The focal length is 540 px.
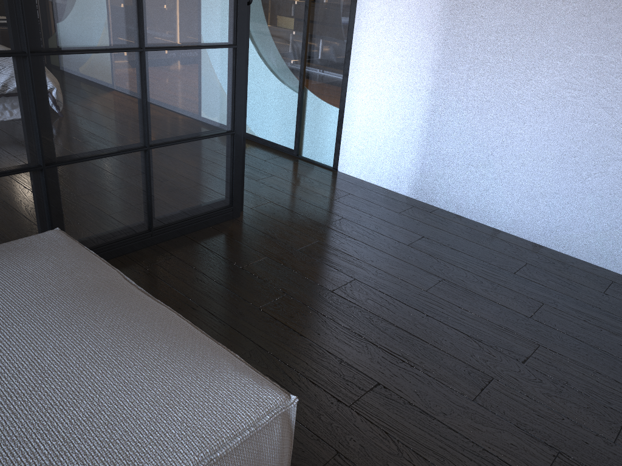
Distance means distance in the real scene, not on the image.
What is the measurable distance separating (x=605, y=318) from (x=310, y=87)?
2.18 metres

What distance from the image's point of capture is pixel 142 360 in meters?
1.10

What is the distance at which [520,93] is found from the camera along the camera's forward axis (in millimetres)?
2565

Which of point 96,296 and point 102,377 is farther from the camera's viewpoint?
point 96,296

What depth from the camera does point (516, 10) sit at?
2.48 meters

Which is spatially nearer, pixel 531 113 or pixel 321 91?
pixel 531 113

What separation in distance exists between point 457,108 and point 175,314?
2.03 metres

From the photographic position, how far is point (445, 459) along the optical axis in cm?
143

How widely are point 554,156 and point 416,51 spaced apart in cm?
90

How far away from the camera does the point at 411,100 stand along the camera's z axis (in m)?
2.96

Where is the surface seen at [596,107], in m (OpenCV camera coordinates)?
(1.26, -0.57, 2.37)

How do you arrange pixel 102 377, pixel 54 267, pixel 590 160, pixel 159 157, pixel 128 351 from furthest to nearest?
1. pixel 590 160
2. pixel 159 157
3. pixel 54 267
4. pixel 128 351
5. pixel 102 377

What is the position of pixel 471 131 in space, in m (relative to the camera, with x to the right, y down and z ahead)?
(0.83, -0.54, 2.78)

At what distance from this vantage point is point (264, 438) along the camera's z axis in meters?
1.06

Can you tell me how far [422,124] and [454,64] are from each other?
36cm

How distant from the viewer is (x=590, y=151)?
243cm

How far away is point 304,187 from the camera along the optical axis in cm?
314

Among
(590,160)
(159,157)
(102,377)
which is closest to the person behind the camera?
(102,377)

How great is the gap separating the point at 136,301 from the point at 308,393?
0.59m

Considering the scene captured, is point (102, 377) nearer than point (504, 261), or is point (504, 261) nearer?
point (102, 377)

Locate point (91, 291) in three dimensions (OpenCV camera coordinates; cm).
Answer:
(-54, 13, 132)

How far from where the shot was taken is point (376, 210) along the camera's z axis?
292 cm

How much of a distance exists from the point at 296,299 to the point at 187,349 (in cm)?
92
